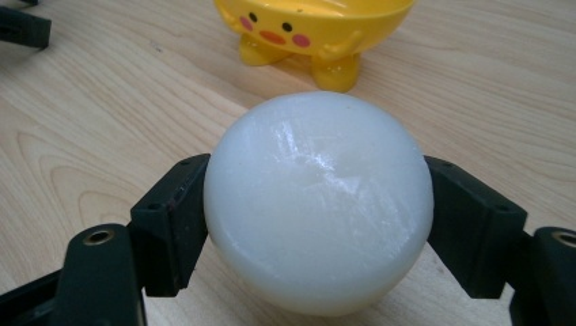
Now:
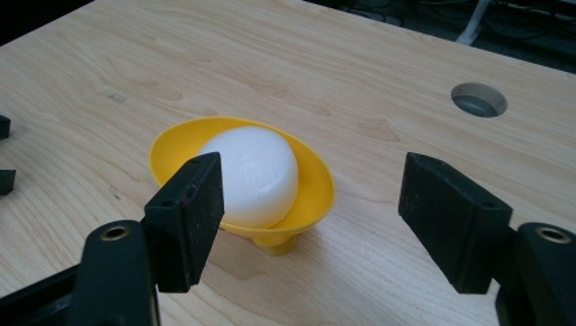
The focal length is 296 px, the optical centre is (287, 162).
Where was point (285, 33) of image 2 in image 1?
out of view
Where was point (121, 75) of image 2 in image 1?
out of view
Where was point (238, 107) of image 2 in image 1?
out of view
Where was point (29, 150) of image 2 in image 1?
[59, 14]
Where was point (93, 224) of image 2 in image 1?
[135, 72]
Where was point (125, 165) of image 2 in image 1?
[164, 24]
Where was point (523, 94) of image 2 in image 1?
out of view
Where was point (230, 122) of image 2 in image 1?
out of view
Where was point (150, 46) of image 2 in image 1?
out of view
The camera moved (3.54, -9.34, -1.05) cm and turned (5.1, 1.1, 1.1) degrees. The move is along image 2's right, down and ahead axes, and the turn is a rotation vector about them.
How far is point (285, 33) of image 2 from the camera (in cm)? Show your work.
Match in image 1: out of view, so can't triangulate
Estimated depth ≈ 37.3 cm
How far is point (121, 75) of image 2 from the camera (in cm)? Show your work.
Match in image 1: out of view, so can't triangulate
Estimated depth ≈ 34.3 cm
